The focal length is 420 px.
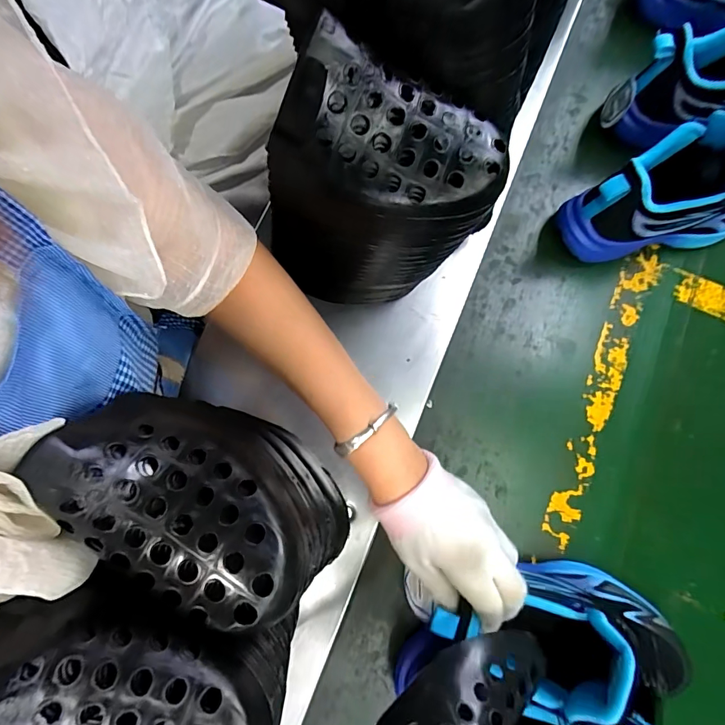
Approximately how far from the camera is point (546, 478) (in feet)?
1.484

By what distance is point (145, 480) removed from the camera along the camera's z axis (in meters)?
0.209

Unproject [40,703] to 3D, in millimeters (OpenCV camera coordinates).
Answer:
(-134, 141, 169)

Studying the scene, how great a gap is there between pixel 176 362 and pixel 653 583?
1.679ft

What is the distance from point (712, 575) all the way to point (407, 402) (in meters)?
0.342

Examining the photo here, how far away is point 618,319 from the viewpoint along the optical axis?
48.8 cm

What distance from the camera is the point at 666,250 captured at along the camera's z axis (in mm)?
507

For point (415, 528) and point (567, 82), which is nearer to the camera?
point (415, 528)

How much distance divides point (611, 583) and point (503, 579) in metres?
0.173

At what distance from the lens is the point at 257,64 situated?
20.50 inches

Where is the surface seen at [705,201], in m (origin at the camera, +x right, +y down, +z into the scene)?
(0.308, -0.147, 0.406)

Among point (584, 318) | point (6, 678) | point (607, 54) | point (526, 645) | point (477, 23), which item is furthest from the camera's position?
point (607, 54)

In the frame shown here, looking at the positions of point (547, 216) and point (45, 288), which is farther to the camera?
point (547, 216)

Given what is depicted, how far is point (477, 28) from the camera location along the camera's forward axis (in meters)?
0.238

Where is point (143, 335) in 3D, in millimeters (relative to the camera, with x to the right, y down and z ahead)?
(-159, -20, 296)

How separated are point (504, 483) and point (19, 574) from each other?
400 millimetres

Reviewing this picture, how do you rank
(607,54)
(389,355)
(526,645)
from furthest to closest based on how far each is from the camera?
(607,54) → (389,355) → (526,645)

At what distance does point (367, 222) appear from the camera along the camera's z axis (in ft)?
0.954

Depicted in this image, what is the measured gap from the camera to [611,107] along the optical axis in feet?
1.605

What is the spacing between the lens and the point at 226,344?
49.5 centimetres

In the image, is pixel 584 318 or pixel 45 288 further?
pixel 584 318

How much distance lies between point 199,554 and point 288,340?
0.148 m

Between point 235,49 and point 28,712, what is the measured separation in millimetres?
664
